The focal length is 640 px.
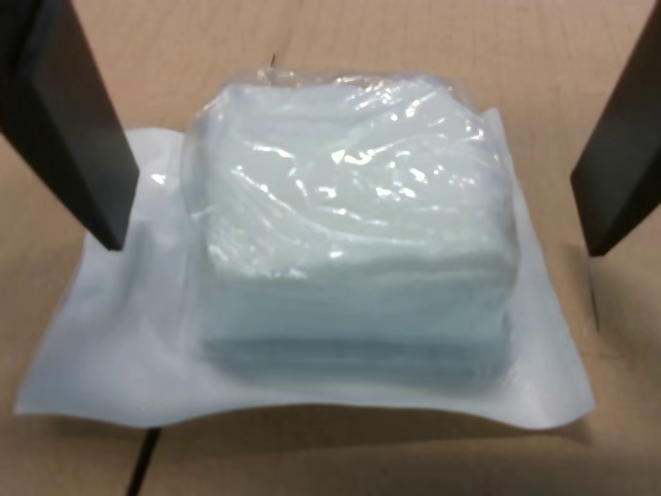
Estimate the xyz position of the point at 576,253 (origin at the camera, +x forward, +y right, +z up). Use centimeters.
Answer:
(12.6, 4.8, -0.1)

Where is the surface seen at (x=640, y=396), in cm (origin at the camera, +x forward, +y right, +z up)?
(10.5, 5.0, -2.4)

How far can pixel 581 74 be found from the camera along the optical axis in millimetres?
170

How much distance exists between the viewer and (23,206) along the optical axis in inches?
5.26

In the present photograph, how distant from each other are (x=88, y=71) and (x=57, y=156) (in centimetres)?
1.6

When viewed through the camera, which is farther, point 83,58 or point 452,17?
point 452,17

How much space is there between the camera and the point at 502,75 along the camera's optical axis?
169mm

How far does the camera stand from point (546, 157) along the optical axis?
146 millimetres

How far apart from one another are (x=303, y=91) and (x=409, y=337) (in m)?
0.05

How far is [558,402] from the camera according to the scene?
0.329ft

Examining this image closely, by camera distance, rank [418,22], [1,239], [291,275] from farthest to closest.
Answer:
[418,22], [1,239], [291,275]

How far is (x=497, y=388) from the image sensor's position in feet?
0.33

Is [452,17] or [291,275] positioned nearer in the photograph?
[291,275]

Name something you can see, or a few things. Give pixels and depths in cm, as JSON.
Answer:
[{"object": "brown cardboard", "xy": [341, 42], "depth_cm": 17.9}, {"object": "cotton packet", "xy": [351, 238], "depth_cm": 9.4}]

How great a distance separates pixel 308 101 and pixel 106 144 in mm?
35

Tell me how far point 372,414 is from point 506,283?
0.03 meters

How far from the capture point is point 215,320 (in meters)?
0.10

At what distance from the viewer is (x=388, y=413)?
0.10m
